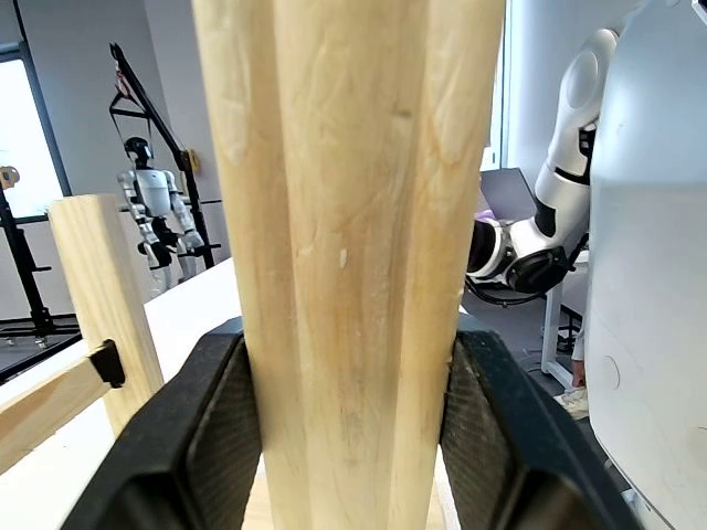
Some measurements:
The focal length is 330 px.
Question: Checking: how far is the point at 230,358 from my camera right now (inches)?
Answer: 2.8in

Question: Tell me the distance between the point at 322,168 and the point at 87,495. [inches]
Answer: 2.6in

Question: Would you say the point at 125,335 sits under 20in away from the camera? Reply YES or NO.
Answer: YES

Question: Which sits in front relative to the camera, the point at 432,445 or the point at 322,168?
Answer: The point at 322,168

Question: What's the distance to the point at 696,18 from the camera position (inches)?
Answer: 5.1in

